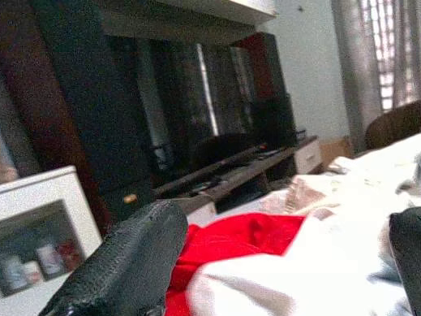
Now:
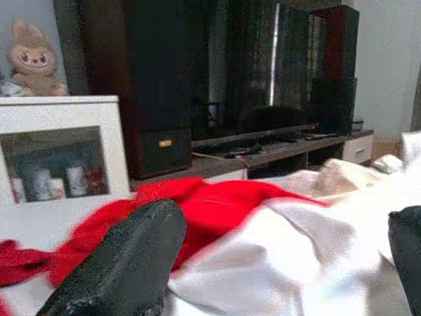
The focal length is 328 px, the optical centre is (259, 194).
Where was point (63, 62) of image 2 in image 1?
[6, 146]
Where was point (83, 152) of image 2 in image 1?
[48, 228]
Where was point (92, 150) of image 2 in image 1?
[58, 224]
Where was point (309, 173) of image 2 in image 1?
[280, 193]
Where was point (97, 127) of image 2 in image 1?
[60, 201]
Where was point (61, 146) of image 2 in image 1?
[27, 229]
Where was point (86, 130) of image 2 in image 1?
[48, 206]
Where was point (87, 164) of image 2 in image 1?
[55, 239]
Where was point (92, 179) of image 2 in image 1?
[66, 252]
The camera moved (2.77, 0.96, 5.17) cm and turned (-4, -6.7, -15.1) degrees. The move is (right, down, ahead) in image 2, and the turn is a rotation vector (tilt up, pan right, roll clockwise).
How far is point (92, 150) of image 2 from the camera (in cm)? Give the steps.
In image 1: (58, 224)
Lens distortion: small
Corrected for the turn = (58, 224) rotated by (4, 6.7, 15.1) degrees = (109, 155)
Disparity in x = 109 - 92 = 17 px
Pixels from centre = 109 - 259 = -150 px
Depth = (focal length * move right - pixels from centre * move ahead) / disparity = (328 * 2.77 - (-150) * 5.17) / 17 = (908.56 - (-775.5)) / 17 = 1684.06 / 17 = 99.1 cm
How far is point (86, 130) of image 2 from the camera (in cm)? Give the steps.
In image 1: (48, 206)
Lens distortion: small
Corrected for the turn = (48, 206) rotated by (4, 6.7, 15.1) degrees = (104, 136)
Disparity in x = 104 - 86 = 18 px
Pixels from centre = 104 - 259 = -155 px
Depth = (focal length * move right - pixels from centre * move ahead) / disparity = (328 * 2.77 - (-155) * 5.17) / 18 = (908.56 - (-801.35)) / 18 = 1709.91 / 18 = 95.0 cm
